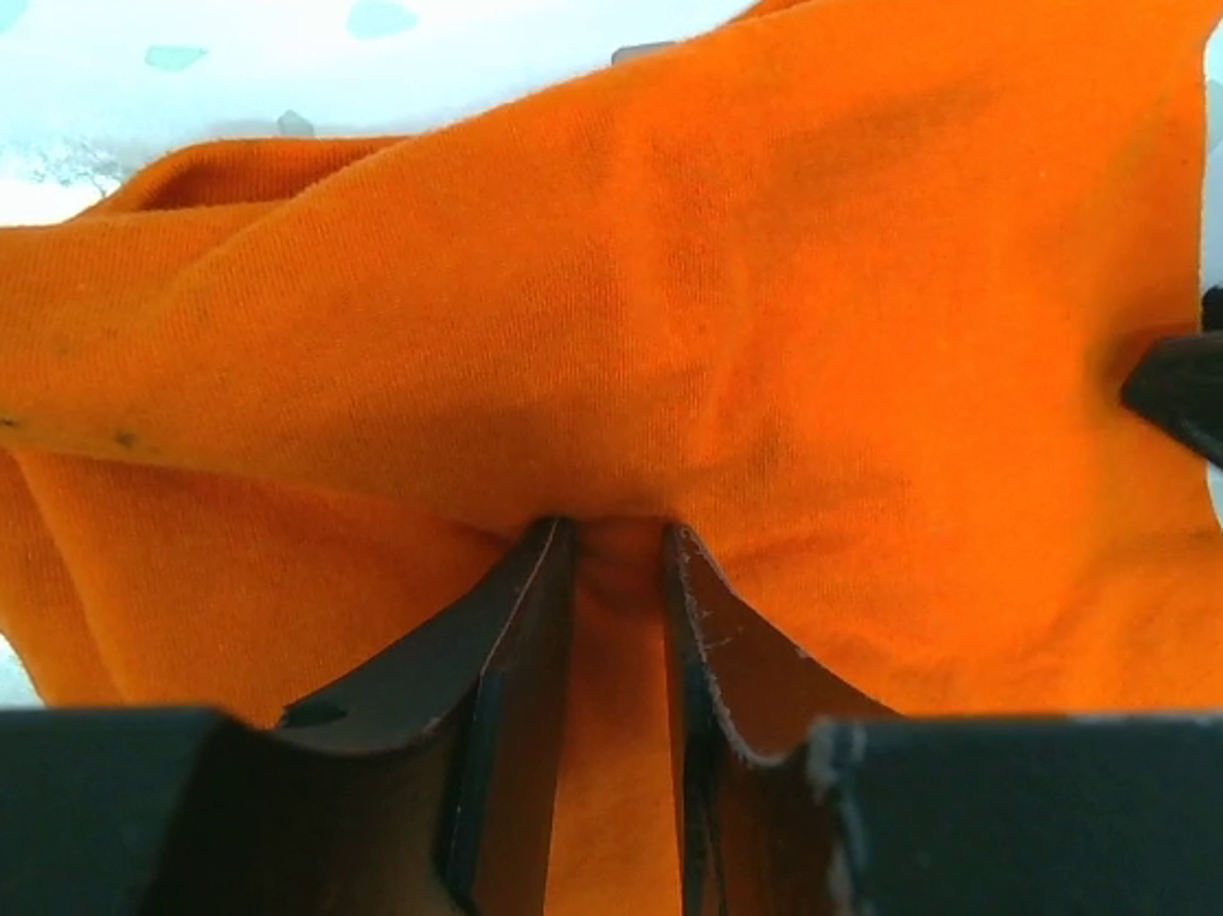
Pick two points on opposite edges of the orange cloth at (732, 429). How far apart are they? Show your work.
Physical span ≈ 21.5 cm
Edges: (30, 664), (1196, 274)
Span in pixels = √((1196 - 30)² + (664 - 274)²) = 1229 px
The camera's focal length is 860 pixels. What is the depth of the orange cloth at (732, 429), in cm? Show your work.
Distance = focal length × physical span / span in pixels = 860 × 21.5 / 1229 = 15.0 cm
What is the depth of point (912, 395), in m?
0.154
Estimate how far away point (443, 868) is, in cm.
6.6
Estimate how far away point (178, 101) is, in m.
0.127
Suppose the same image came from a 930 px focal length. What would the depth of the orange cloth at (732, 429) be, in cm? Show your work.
Distance = focal length × physical span / span in pixels = 930 × 21.5 / 1229 = 16.3 cm
